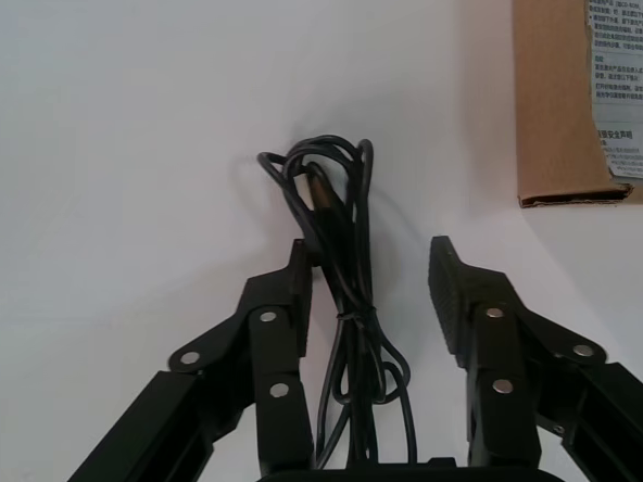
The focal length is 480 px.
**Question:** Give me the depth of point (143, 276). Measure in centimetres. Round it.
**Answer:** That's 16 centimetres.

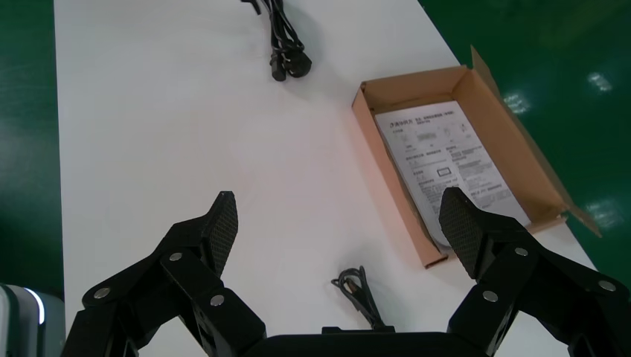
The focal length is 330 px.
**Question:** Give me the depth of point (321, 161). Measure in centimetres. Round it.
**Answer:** That's 43 centimetres.

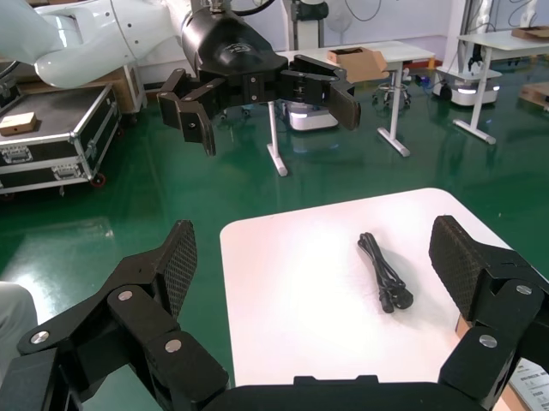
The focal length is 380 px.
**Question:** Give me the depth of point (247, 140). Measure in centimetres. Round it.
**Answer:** That's 322 centimetres.

